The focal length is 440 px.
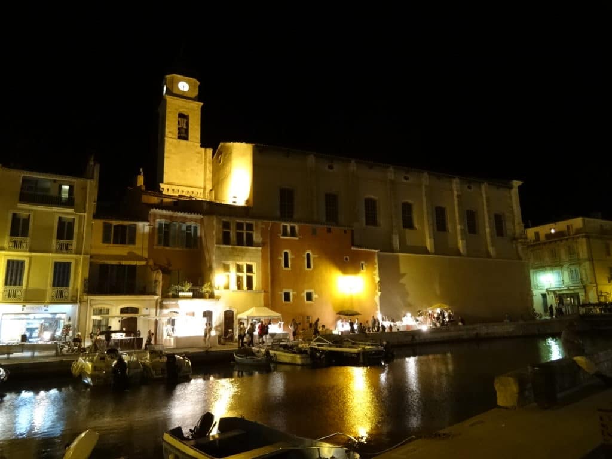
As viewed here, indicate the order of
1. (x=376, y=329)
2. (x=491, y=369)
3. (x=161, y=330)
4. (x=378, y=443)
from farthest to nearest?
(x=376, y=329) → (x=161, y=330) → (x=491, y=369) → (x=378, y=443)

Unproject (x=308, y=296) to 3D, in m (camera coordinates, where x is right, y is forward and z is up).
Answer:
(0.15, 32.16, -4.89)

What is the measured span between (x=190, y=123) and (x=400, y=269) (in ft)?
77.9

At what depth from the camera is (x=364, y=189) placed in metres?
41.3

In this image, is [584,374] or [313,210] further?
[313,210]

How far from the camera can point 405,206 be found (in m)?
43.7

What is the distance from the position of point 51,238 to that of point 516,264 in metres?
44.3

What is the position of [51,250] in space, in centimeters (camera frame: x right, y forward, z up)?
(-1512, 2598, -126)

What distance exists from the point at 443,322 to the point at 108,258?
27.6m

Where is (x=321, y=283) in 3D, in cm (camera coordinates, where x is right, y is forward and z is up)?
(114, 3275, -404)

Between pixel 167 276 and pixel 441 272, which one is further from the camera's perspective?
pixel 441 272

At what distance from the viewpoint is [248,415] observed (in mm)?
12656

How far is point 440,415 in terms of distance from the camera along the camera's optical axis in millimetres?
12242

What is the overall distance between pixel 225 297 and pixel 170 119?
19793mm

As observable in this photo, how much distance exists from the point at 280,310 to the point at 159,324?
826 centimetres

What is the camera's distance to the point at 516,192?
50781 millimetres

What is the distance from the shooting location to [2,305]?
24250mm

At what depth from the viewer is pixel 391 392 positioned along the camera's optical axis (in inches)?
619

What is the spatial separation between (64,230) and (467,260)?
3617cm

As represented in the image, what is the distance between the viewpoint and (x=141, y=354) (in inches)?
816

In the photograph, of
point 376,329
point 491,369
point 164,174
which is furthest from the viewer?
point 164,174

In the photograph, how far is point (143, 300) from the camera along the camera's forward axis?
87.7 feet
